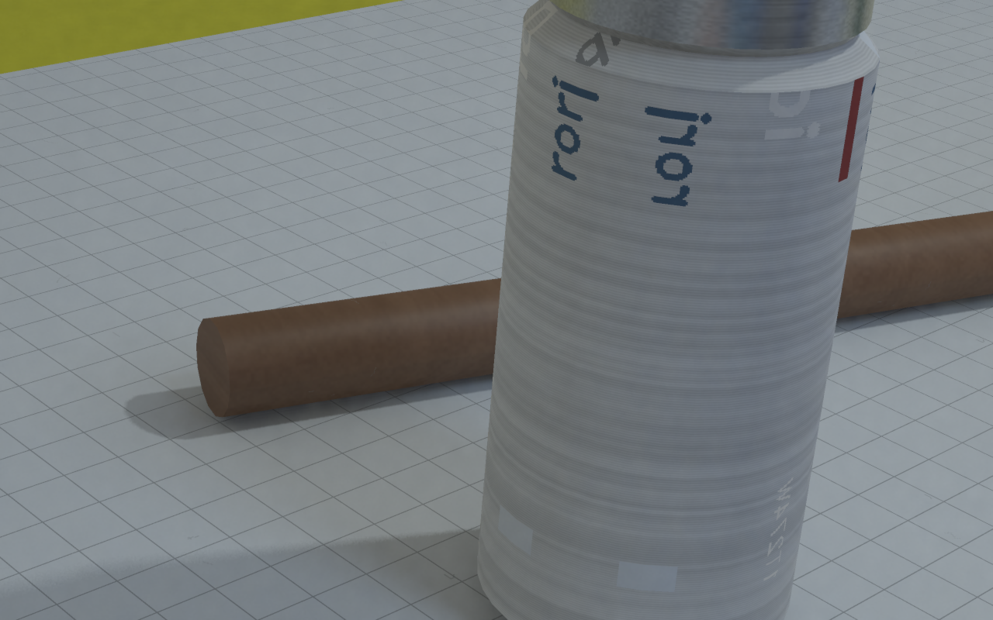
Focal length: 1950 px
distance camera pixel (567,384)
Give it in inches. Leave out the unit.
14.7
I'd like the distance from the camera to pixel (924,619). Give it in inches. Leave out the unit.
16.8
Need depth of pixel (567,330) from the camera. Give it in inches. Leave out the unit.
14.5
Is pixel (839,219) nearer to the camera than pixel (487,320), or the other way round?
pixel (839,219)
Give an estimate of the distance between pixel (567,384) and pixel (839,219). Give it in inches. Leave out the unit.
2.4
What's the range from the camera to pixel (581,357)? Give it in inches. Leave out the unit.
14.5
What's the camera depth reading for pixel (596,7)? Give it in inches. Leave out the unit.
13.6
